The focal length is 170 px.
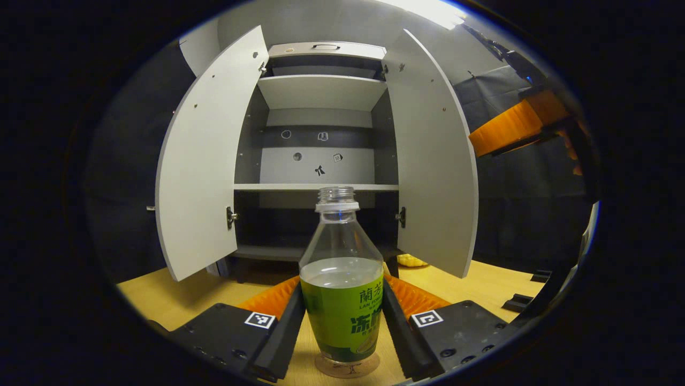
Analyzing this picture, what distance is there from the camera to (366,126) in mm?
741

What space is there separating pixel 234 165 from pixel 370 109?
0.662 m

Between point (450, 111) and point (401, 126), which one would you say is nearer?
point (450, 111)

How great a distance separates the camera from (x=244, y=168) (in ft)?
1.633

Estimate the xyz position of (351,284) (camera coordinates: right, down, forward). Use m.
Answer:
(0.006, 0.060, 0.089)

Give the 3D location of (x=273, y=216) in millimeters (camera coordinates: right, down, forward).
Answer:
(-282, 98, 662)

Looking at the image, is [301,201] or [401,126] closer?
[401,126]

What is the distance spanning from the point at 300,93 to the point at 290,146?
26.7 centimetres

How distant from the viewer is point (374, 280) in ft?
0.312

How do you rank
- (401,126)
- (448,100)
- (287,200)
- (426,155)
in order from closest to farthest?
(448,100)
(426,155)
(401,126)
(287,200)

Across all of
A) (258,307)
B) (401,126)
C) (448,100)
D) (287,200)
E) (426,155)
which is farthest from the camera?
(287,200)

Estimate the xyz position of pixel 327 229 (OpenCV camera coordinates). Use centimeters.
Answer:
(-1.0, 2.5, 11.1)

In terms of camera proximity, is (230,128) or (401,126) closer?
(230,128)

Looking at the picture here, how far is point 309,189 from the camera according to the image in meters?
0.429

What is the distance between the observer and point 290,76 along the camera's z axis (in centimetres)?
45.9

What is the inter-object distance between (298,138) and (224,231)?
1.739 feet

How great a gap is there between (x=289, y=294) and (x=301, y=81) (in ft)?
2.282

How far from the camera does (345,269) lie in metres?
0.096

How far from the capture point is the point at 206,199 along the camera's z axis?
28.1cm

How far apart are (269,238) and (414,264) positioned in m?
0.541

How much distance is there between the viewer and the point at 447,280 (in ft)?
1.333

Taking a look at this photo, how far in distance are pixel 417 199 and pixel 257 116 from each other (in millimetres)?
643

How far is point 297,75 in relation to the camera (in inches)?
18.27
